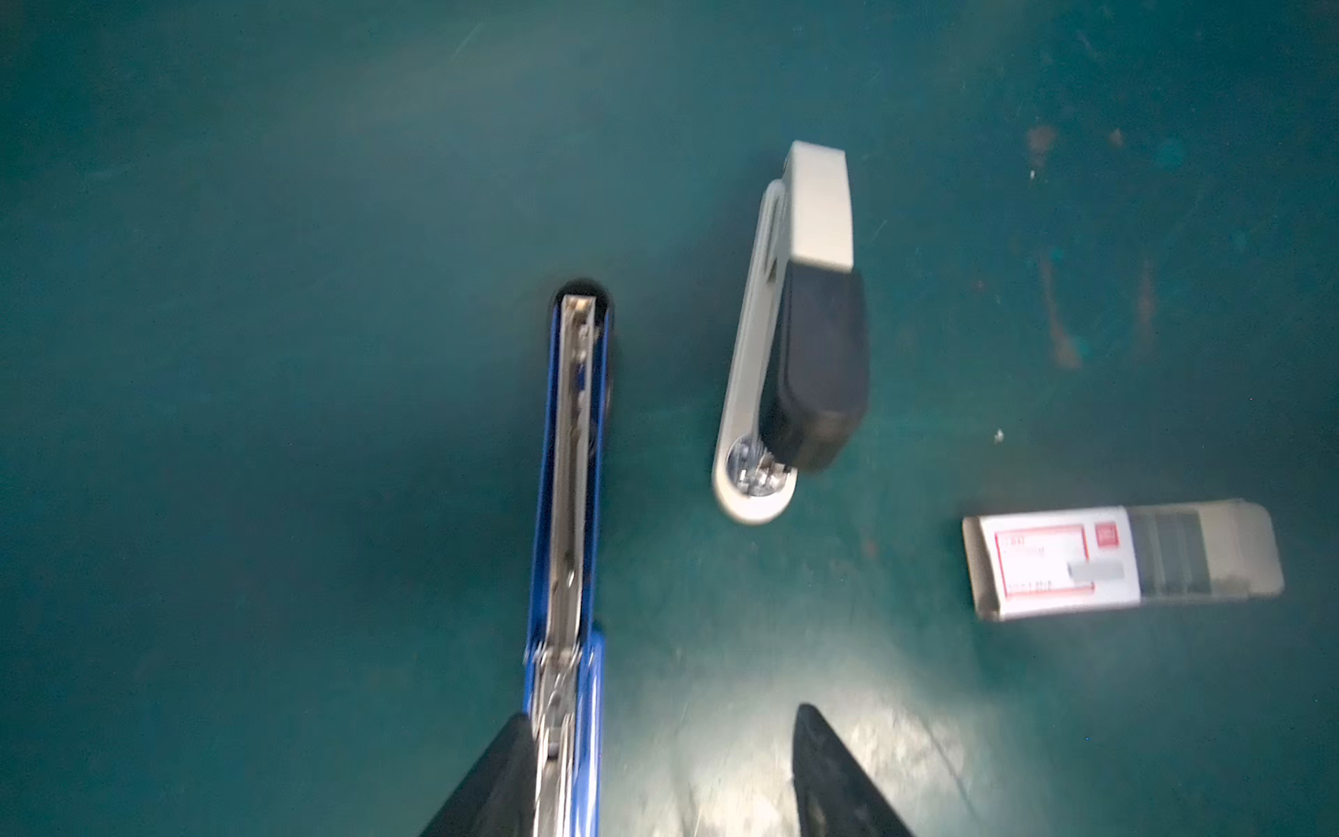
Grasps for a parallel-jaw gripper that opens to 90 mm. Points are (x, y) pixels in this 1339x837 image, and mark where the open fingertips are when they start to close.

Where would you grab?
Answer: [[1057, 486], [1082, 633]]

